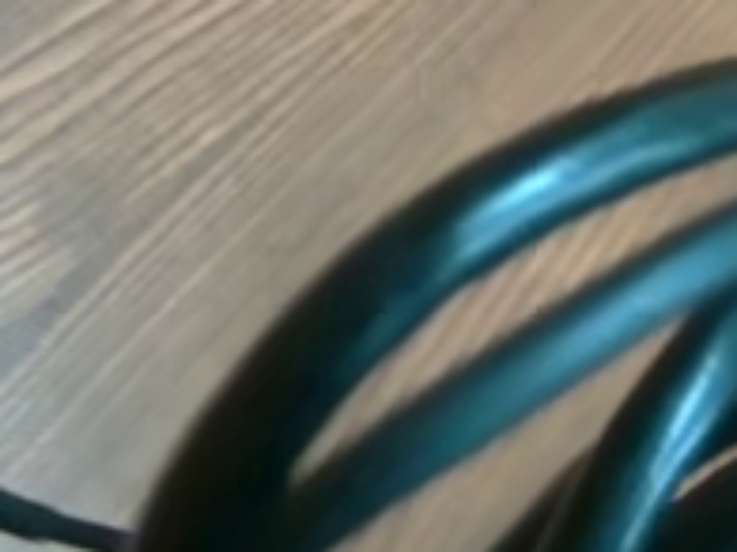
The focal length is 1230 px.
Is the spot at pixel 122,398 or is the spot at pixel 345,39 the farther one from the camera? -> spot at pixel 345,39
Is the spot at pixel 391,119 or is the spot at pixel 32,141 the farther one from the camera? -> spot at pixel 391,119
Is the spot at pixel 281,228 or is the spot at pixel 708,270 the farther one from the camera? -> spot at pixel 281,228
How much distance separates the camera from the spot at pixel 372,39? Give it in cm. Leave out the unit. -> 56.2
